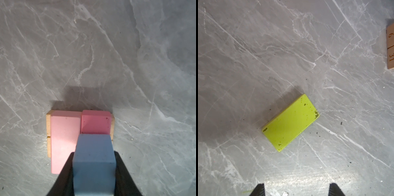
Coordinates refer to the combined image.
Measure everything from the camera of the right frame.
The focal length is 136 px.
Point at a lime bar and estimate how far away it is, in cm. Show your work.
Pixel: (291, 122)
Edge pixels: (269, 141), (312, 104)
Size in pixels = √((312 - 269)² + (141 - 104)²) = 57 px
Physical size ≈ 6.0 cm
Distance = focal length · physical size / size in pixels = 136 · 6.0 / 57 = 14.3 cm
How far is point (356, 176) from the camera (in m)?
0.184
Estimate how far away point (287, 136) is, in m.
0.149
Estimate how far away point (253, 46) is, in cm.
15.1
